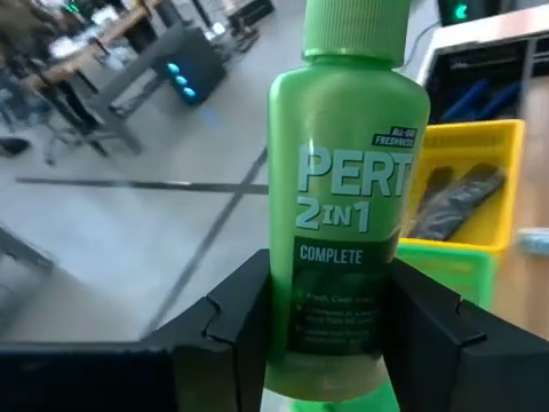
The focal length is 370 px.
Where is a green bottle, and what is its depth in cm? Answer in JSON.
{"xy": [349, 109], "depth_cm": 7.3}
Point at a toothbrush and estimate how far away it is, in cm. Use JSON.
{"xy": [542, 240], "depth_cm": 30.3}
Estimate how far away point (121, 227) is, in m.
2.475
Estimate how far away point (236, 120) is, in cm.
273.0
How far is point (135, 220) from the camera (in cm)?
244.5
